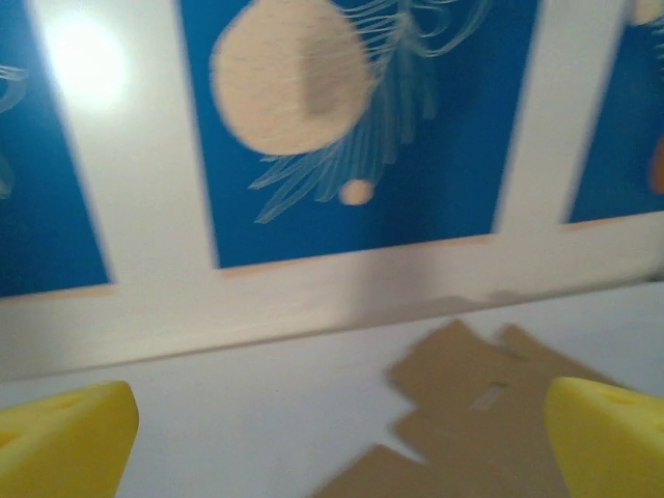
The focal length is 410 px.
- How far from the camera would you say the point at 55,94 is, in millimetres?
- Approximately 396 mm.
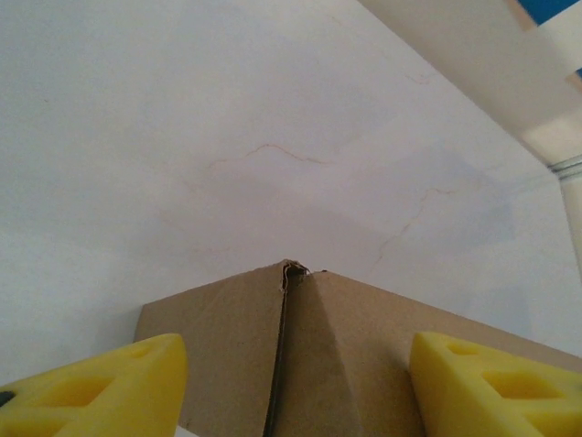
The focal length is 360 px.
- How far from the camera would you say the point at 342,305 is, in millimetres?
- Approximately 96 mm.
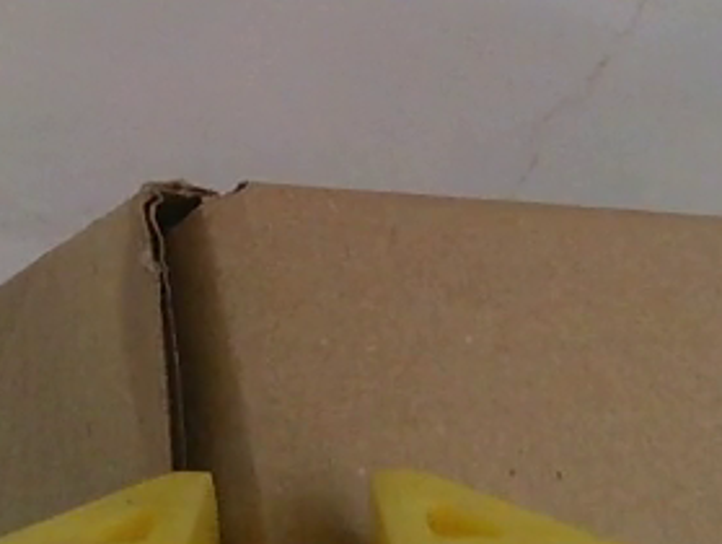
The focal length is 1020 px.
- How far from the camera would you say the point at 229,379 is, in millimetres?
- Approximately 99 mm.
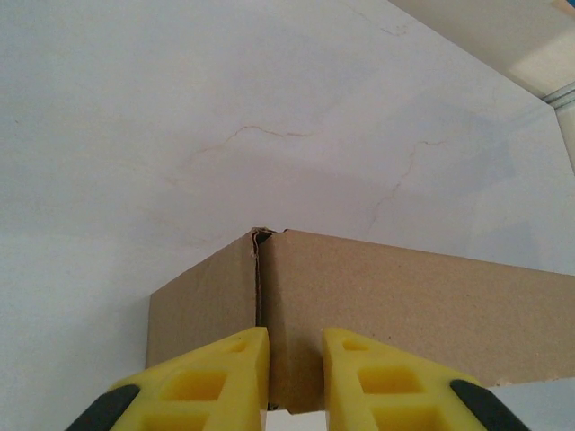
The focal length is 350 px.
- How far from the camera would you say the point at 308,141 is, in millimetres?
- Approximately 347 mm.
